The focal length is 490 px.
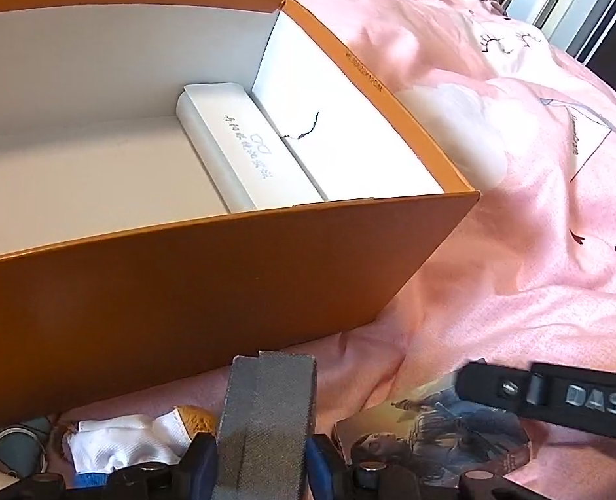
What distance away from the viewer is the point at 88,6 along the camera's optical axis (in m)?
0.26

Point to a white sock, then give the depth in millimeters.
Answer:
(128, 440), 156 millimeters

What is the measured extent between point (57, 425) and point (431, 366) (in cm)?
20.6

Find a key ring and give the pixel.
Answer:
(17,444)

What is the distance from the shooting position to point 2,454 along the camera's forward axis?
0.579 feet

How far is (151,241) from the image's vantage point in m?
0.14

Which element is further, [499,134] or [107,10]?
[499,134]

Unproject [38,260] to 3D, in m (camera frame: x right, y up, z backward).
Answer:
(-0.075, -0.001, -0.122)

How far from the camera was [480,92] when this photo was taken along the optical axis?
409 mm

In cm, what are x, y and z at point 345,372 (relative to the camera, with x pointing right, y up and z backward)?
(2.1, -6.6, -25.9)

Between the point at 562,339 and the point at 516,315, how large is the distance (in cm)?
3.6

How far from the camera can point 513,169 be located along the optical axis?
0.34m

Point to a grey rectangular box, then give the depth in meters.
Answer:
[266,437], 0.143 meters

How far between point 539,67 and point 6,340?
69.0cm

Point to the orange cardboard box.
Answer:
(135,313)

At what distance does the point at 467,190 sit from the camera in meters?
0.23

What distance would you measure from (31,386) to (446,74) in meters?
0.41

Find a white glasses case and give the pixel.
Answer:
(239, 149)

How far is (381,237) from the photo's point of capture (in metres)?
0.22

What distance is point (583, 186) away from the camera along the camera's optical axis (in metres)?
0.34

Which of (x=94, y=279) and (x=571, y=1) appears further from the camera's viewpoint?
(x=571, y=1)
